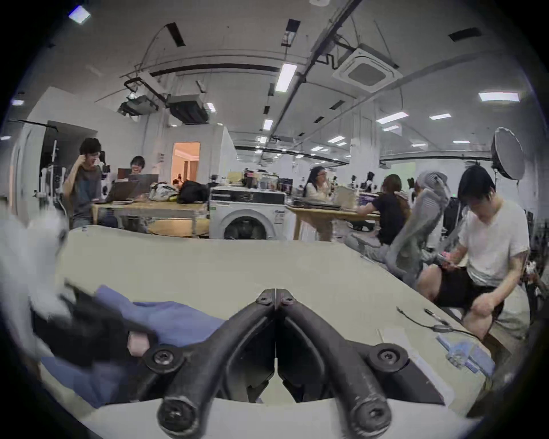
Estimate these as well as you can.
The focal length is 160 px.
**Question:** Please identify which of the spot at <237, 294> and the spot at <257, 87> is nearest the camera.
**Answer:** The spot at <237, 294>.

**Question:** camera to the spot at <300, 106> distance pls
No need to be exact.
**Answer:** 6.4 m.

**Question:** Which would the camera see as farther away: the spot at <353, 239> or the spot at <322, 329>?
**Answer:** The spot at <353, 239>.

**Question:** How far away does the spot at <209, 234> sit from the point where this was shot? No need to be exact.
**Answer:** 1.2 m.

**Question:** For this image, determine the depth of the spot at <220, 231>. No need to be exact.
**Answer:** 1.2 m.

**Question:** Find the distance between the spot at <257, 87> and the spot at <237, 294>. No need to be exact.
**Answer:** 7.3 m.

